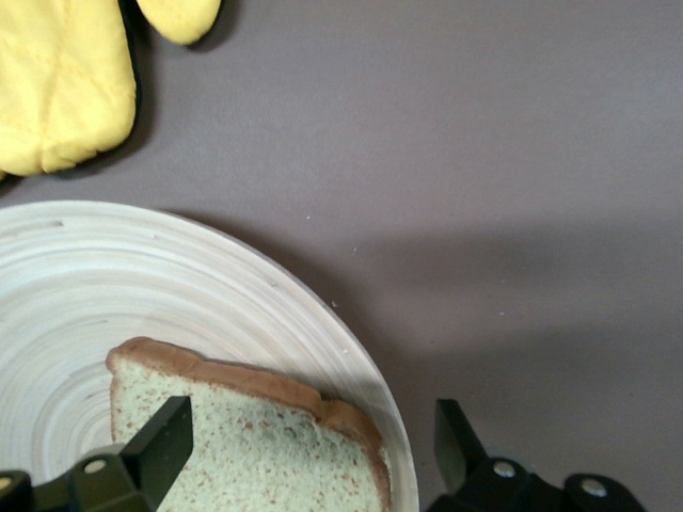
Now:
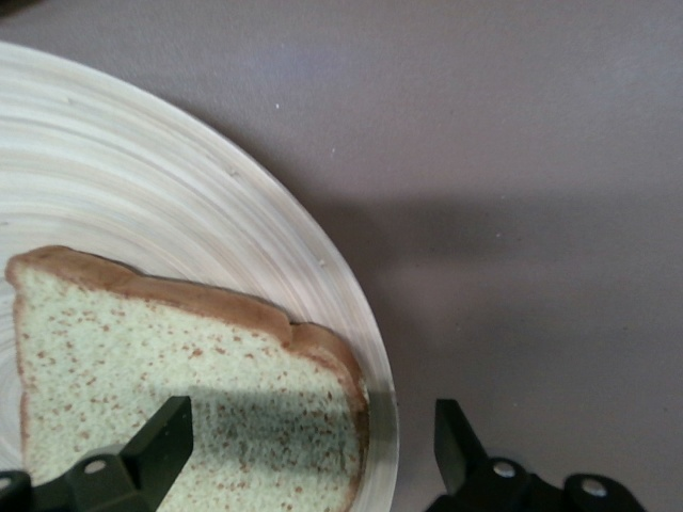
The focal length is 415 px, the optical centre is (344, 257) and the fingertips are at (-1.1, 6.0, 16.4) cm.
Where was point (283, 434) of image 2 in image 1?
[319, 494]
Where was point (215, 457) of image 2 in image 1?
[263, 511]
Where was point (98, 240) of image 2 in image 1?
[172, 332]
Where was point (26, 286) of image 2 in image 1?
[120, 372]
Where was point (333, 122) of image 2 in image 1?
[354, 226]
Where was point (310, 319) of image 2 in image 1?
[338, 395]
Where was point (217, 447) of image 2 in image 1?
[265, 504]
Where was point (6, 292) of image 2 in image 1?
[103, 373]
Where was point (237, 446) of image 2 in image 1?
[282, 503]
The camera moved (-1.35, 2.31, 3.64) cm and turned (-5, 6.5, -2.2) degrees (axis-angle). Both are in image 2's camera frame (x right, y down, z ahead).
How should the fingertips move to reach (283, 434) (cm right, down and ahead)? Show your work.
Match in image 1: (319, 494)
Lens distortion: small
With the camera's turn undone = (319, 494) rotated by (5, -6.5, 2.2) degrees = (265, 449)
Parallax in x = 265 - 283 = -18 px
Pixels from centre = 265 - 344 = -79 px
Depth = (focal length × move right - pixels from centre × move ahead) / parallax = (415 × (-1.35) - (-79) × 3.64) / (-18) = (-560.25 - (-287.56)) / (-18) = -272.69 / (-18) = 15.1 cm
Right of the camera = (x - centre x) × depth / focal length = (283 - 344) × 15.1 / 415 = -2.2 cm
Down from the camera = (y - centre y) × depth / focal length = (434 - 257) × 15.1 / 415 = 6.4 cm
From the fingertips = (right, down, depth) - fingertips = (-2.2, 6.4, 15.1) - (-1.1, 6.0, 16.4) = (-1.1, 0.4, -1.3) cm
Between the fingers? yes
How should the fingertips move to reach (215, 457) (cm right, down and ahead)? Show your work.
Match in image 1: (263, 511)
Lens distortion: small, but the parallax is too slight for a reliable depth
Depth by eye ≈ 16.1 cm
Right of the camera = (x - centre x) × depth / focal length = (215 - 344) × 16.1 / 415 = -5.0 cm
Down from the camera = (y - centre y) × depth / focal length = (457 - 257) × 16.1 / 415 = 7.8 cm
From the fingertips = (right, down, depth) - fingertips = (-5.0, 7.8, 16.1) - (-1.1, 6.0, 16.4) = (-3.9, 1.8, -0.3) cm
Between the fingers? maybe
